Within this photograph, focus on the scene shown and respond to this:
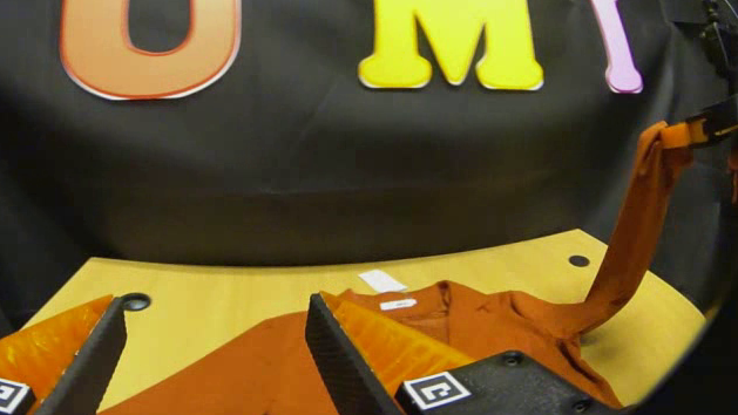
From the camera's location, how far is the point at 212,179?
1.750 feet

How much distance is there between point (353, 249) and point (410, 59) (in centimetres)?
37.6

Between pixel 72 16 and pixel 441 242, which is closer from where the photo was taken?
pixel 72 16

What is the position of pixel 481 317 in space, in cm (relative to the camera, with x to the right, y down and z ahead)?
(18.7, 19.0, 54.4)

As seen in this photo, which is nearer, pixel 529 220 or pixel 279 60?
pixel 279 60

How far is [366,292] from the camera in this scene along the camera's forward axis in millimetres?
625

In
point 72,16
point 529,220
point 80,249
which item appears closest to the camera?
point 72,16

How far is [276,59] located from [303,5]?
105 mm

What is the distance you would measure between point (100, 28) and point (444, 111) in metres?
0.56

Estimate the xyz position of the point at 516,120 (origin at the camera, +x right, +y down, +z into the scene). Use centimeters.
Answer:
(28.1, -15.8, 63.5)

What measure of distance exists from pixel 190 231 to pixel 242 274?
12.6cm

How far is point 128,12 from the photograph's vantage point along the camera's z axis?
39.5cm

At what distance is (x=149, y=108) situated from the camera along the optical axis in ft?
1.50

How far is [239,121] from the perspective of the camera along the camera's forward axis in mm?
508

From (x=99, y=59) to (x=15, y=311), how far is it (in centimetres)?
61.3

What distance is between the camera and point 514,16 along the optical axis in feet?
1.86

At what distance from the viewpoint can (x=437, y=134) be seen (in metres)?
0.60

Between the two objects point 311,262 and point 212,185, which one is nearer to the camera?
point 212,185

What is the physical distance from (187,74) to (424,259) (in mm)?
570

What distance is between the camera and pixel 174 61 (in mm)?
444

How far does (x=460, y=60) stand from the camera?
1.855ft

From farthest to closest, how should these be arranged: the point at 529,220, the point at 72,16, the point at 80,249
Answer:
the point at 529,220 > the point at 80,249 > the point at 72,16

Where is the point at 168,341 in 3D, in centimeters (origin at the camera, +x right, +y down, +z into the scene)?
(-24.4, 21.7, 42.4)
